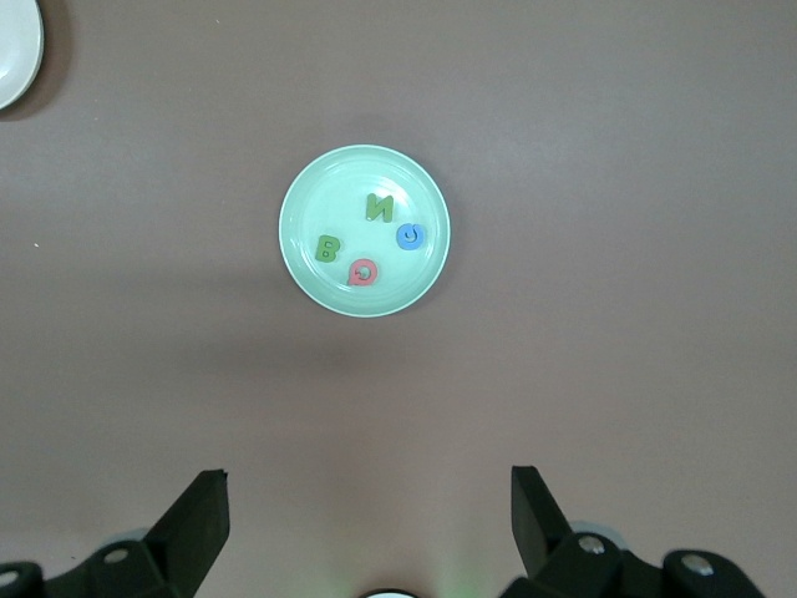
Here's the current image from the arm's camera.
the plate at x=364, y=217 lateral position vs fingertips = left: 0.029 m
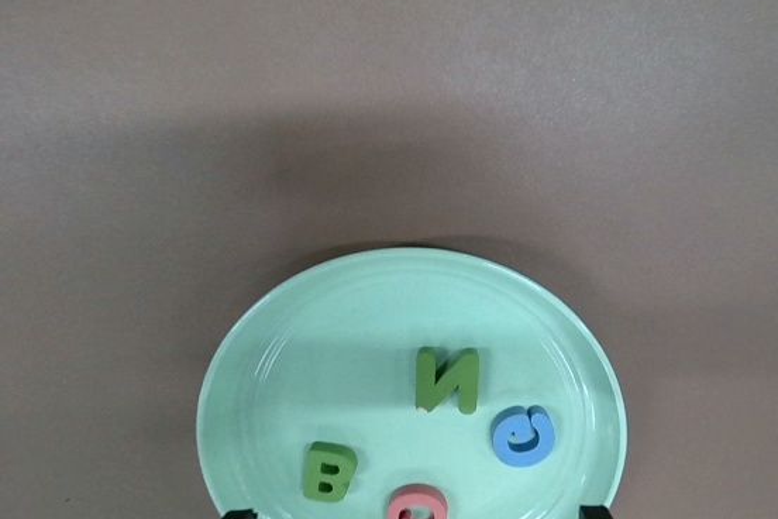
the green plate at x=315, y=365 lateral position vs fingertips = left: 0.055 m
